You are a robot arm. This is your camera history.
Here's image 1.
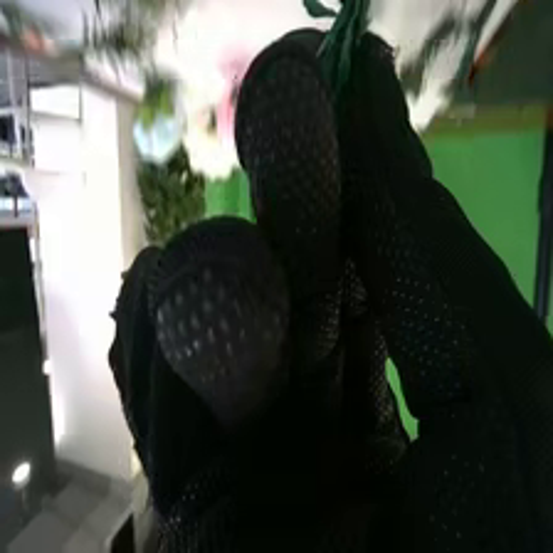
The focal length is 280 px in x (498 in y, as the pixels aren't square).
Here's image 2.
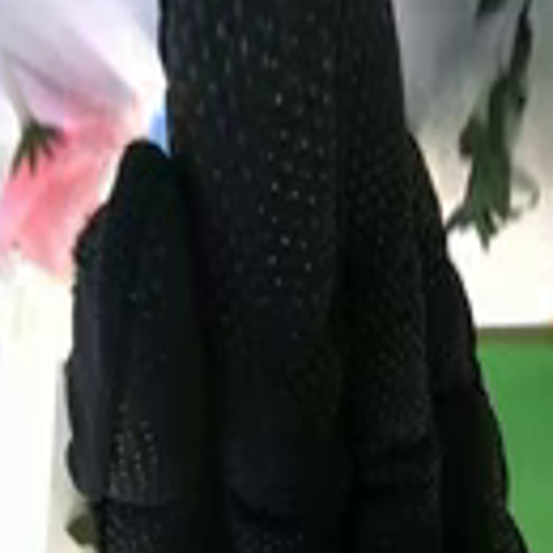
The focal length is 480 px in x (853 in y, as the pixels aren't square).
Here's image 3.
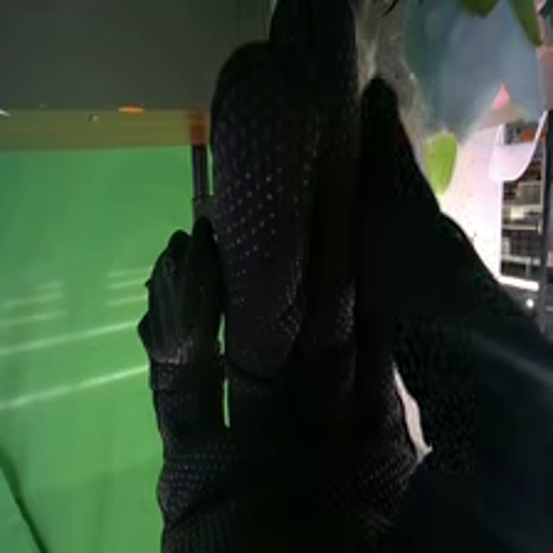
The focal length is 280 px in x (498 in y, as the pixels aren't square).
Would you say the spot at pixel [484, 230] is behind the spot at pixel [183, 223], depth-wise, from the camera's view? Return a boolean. true
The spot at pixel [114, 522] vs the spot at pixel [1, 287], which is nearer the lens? The spot at pixel [1, 287] is nearer.
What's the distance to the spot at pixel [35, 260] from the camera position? Roughly 3.3 feet.
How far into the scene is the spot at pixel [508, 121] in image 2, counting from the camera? 0.4 feet.
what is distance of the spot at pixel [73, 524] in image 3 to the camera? It's about 3.7 feet away.
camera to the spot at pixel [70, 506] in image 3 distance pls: 3.6 feet from the camera.
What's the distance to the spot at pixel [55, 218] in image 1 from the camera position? I'd say 9.8 feet.
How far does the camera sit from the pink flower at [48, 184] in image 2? Around 0.5 feet.
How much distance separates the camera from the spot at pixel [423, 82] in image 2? Around 0.4 feet.
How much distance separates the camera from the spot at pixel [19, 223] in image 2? 0.5 feet.
